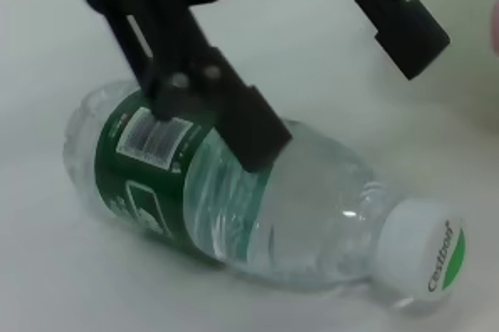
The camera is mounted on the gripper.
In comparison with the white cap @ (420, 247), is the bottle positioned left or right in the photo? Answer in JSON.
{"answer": "left"}
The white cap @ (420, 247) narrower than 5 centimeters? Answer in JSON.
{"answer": true}
